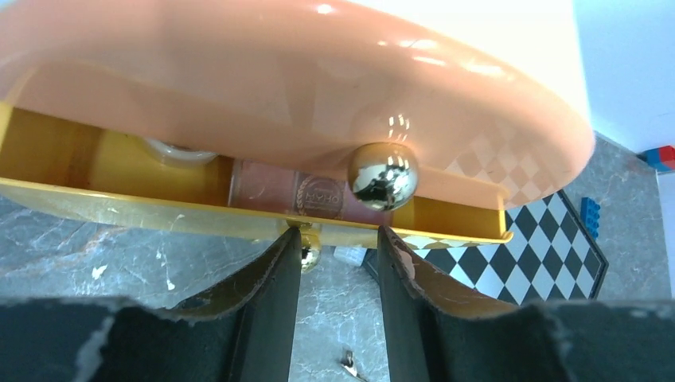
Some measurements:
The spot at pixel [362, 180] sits 10.4 cm from the camera.
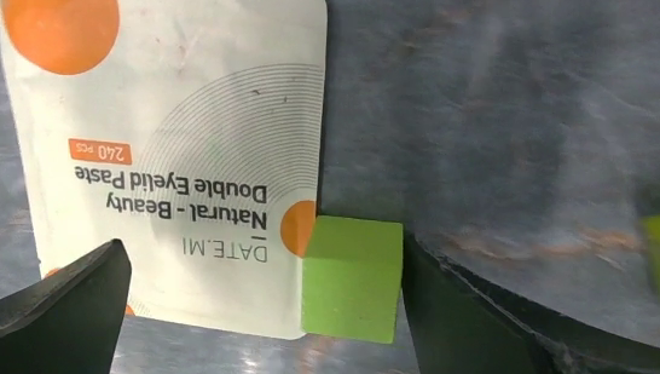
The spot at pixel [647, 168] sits 13.8 cm from the camera.
